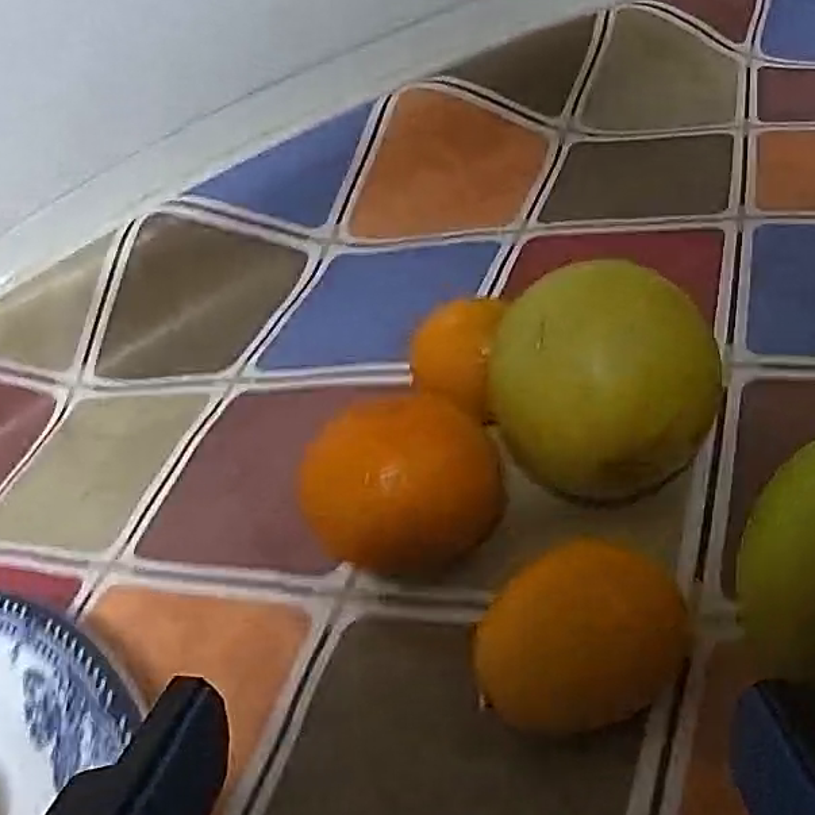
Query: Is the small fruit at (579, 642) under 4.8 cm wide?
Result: Yes.
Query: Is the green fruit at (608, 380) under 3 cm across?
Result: No.
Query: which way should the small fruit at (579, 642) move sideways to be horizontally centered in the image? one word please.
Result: Left.
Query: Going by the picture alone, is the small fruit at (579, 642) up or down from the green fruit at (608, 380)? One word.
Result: Down.
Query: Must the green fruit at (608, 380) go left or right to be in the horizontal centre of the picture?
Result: Left.
